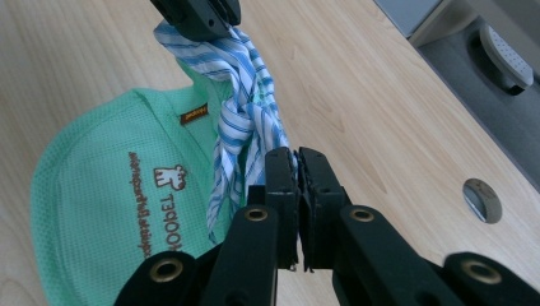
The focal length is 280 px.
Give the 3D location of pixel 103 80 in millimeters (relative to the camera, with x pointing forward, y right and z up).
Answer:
(235, -141, 61)

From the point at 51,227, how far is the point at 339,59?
31.1 cm

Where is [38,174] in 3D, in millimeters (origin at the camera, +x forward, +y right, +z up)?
(190, -160, -15)

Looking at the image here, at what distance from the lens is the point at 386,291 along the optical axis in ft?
0.154

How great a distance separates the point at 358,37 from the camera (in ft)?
1.155

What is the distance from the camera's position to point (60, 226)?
0.591ft

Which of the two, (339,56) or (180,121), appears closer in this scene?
(180,121)

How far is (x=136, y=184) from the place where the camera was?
0.203 m

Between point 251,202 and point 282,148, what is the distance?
0.95 inches

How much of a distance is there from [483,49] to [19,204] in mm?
1960

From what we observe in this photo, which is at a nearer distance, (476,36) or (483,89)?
(483,89)

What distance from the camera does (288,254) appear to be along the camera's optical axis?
0.075 meters

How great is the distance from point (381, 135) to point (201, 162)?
0.187 meters

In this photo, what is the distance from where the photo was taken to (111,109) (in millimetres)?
225

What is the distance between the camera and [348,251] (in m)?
0.062

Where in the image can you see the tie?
(246,120)

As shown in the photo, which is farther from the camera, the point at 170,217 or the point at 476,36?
the point at 476,36

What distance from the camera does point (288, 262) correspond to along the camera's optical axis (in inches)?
2.97
